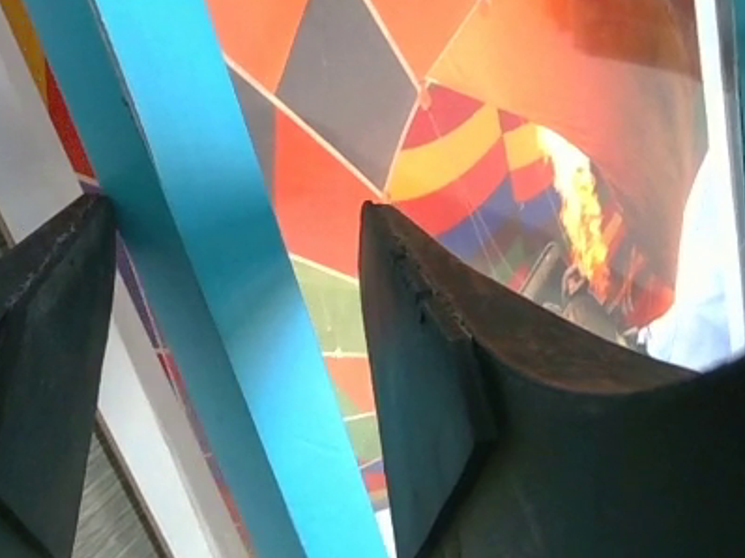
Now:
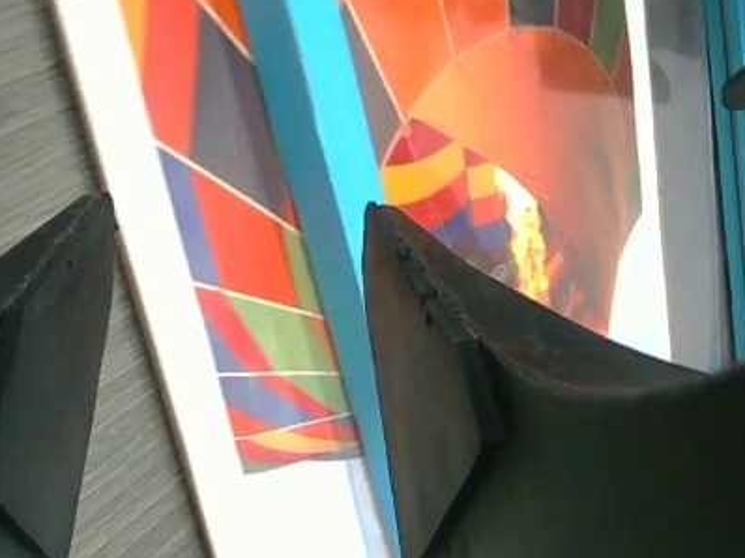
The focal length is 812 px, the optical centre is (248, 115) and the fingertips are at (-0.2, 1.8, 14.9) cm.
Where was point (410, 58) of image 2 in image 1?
[424, 9]
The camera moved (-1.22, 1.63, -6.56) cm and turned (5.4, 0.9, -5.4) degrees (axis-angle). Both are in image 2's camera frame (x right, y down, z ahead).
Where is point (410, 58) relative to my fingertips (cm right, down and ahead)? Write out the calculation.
Same point in image 1: (424, 9)
Lens distortion: small
Without the rotation = (424, 9) rotated by (-5.4, -0.9, 5.4) degrees = (415, 102)
Disparity in y = 102 − 58 = 44 px
Pixels from centre = 102 − 115 = -13 px
Depth = (focal length × move down − pixels from centre × move ahead) / disparity = (812 × 1.63 − (-13) × (-6.56)) / 44 = (1323.56 − 85.28) / 44 = 1238.28 / 44 = 28.1 cm
Right of the camera = (x − centre x) × depth / focal length = (410 − 248) × 28.1 / 812 = 5.6 cm
Down from the camera = (y − centre y) × depth / focal length = (58 − 115) × 28.1 / 812 = -2.0 cm
Offset = (right, down, depth) − fingertips = (5.6, -2.0, 28.1) − (-0.2, 1.8, 14.9) = (5.8, -3.8, 13.2) cm
Would the fingertips close on that exact spot? no
